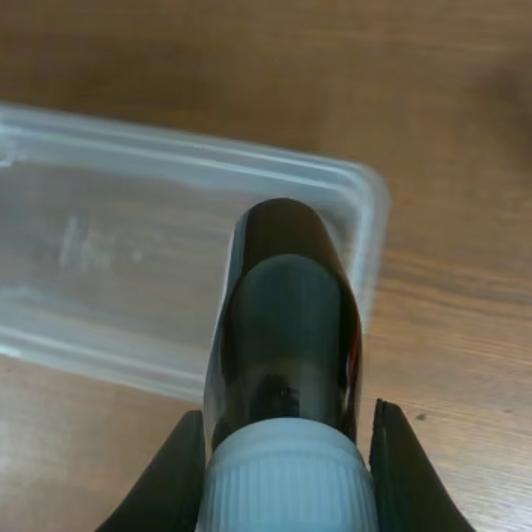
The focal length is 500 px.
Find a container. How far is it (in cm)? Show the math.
Pixel: (26, 225)
Opposite edges: (75, 371), (118, 124)
Size in pixels = √((118 - 75)² + (371 - 124)²) = 251 px
Real size ≈ 18.7 cm
Depth = focal length · real size / size in pixels = 500 · 18.7 / 251 = 37.3 cm
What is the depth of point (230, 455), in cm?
7.4
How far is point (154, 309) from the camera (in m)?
0.36
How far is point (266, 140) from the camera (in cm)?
35.3
